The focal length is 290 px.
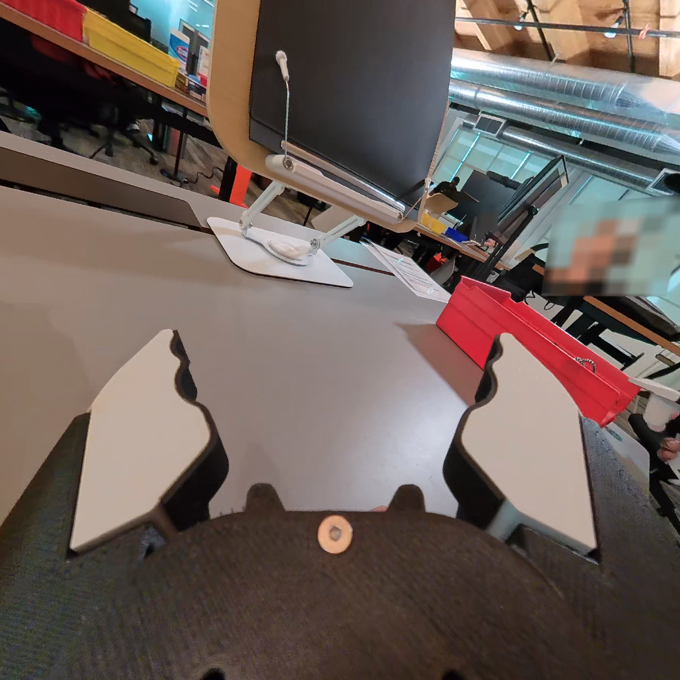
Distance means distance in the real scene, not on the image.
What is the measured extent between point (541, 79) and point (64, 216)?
6.023 metres

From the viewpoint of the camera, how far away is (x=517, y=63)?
165.96 inches

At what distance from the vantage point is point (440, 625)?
4.0 cm

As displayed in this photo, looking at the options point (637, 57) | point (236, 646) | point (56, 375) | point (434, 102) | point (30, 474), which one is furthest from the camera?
point (637, 57)

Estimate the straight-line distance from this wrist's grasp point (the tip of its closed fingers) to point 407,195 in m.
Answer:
0.376

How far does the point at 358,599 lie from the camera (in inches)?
1.68

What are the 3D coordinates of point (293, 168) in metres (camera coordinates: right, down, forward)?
(-0.050, -0.183, 0.304)

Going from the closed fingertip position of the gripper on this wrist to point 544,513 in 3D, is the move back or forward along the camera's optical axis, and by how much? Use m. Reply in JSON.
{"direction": "back", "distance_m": 0.088}

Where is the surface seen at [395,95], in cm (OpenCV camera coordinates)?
(7.3, -32.0, 37.3)

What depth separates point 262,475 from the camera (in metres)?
0.180

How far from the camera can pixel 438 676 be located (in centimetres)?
3.7

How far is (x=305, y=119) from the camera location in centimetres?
30.8

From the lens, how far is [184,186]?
8.868 feet

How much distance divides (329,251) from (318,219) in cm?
244.9

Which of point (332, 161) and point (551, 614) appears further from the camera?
point (332, 161)

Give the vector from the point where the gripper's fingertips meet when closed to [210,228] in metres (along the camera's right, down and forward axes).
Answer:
(-0.192, -0.159, 0.285)

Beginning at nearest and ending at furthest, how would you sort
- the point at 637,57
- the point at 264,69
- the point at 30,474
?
the point at 30,474
the point at 264,69
the point at 637,57

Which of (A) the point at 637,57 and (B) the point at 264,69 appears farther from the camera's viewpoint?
(A) the point at 637,57

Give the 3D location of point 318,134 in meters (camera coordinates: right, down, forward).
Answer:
(-0.025, -0.232, 0.322)

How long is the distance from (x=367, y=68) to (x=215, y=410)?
415mm

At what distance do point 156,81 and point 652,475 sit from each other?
1.893 metres

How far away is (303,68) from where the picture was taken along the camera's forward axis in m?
0.294

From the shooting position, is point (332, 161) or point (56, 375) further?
point (332, 161)

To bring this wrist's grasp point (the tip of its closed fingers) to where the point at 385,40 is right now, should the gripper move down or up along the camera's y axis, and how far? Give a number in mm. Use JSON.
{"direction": "up", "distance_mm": 355}

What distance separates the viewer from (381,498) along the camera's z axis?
206 millimetres

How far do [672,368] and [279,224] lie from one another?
180.0 cm

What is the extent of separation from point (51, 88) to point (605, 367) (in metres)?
2.393
